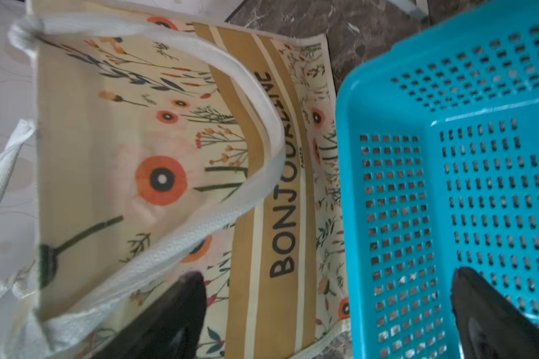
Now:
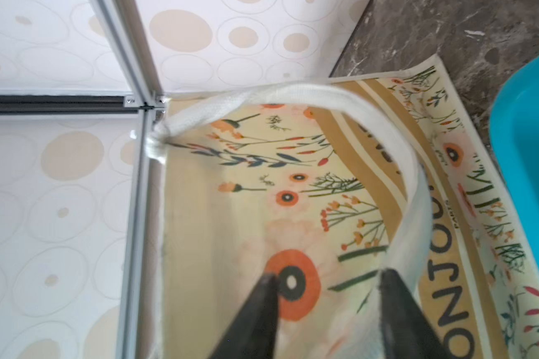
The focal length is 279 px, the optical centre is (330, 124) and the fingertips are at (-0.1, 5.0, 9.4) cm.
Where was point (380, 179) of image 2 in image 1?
[253, 121]
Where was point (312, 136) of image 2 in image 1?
[199, 72]
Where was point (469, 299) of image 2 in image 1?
[298, 215]
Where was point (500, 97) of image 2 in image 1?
[345, 82]
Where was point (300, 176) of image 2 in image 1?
[182, 102]
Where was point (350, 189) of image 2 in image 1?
[225, 122]
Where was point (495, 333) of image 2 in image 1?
[311, 239]
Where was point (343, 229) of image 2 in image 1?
[213, 150]
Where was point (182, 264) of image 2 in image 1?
[58, 148]
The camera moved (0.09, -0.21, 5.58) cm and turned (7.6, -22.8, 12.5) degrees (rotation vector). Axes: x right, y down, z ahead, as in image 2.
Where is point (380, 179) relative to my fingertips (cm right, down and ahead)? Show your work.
In image 1: (253, 121)
Lens distortion: small, but non-square pixels can throw off triangulation
Depth ≈ 20.2 cm
Right of the camera ≈ 3.7 cm
Down from the camera ≈ 3.7 cm
Offset = (right, down, depth) - fingertips = (3.7, 3.7, 20.2) - (-0.1, 5.0, 9.4) = (3.8, -1.3, 10.8) cm
Would closing now pinch that exact spot? no
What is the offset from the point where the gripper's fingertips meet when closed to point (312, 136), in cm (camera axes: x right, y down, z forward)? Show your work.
In image 1: (199, 72)
Lens distortion: small
Without the rotation = (199, 72) rotated by (-7.6, 22.8, -12.5) degrees = (315, 128)
Disparity in y = 128 - 136 = -8 px, too small to triangulate
Depth ≈ 22.5 cm
Right of the camera = (x - centre x) × depth / focal length = (312 - 330) × 22.5 / 279 = -1.5 cm
Down from the camera = (y - centre y) × depth / focal length = (136 - 124) × 22.5 / 279 = 1.0 cm
Offset = (right, down, depth) - fingertips = (-1.5, 1.0, 22.5) - (-0.1, 5.0, 9.4) = (-1.4, -4.0, 13.1) cm
Would closing now pinch that exact spot? no
